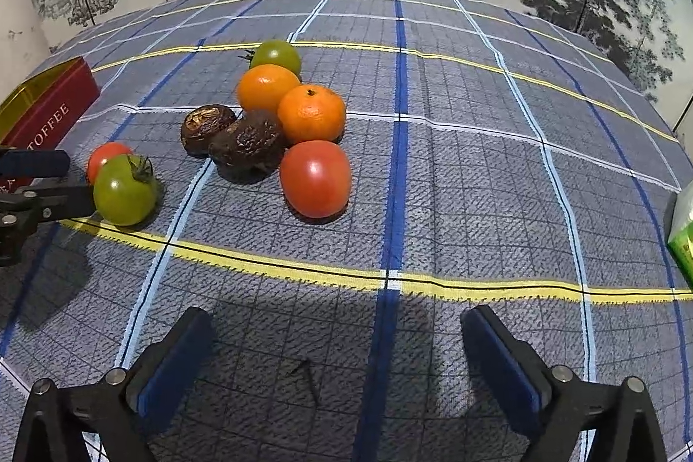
Question: Which side of the image is free of the smaller green tomato @ [127, 187], left or right?
Answer: Right.

Question: If the red tomato @ [313, 171] and the smaller green tomato @ [127, 187] swapped places, which one would move rightward in the picture, the smaller green tomato @ [127, 187] or the red tomato @ [313, 171]?
Answer: The smaller green tomato.

